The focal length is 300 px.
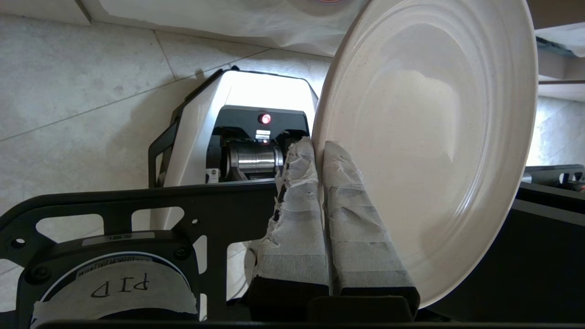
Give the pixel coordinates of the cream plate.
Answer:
(434, 136)

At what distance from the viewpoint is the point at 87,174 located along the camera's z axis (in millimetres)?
864

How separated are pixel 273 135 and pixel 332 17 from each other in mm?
354

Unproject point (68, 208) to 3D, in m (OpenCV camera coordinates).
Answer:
(-0.139, 0.025, 0.182)

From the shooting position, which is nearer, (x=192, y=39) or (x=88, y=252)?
(x=88, y=252)

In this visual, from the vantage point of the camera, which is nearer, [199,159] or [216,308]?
[216,308]

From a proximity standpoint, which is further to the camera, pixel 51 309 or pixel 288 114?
pixel 288 114

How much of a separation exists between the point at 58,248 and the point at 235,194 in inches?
4.45

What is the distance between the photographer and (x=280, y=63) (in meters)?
1.026

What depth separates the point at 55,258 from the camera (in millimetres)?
168

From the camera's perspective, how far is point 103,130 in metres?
0.854

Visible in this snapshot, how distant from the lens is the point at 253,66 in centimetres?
99.0

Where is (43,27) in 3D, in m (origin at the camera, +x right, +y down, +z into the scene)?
(-0.630, -0.355, 0.743)

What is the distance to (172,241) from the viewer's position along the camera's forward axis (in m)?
0.199

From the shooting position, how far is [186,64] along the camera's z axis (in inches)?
35.42

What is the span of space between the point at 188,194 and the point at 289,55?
3.012 ft

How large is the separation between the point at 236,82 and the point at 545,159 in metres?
2.135

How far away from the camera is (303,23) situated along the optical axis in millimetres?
575
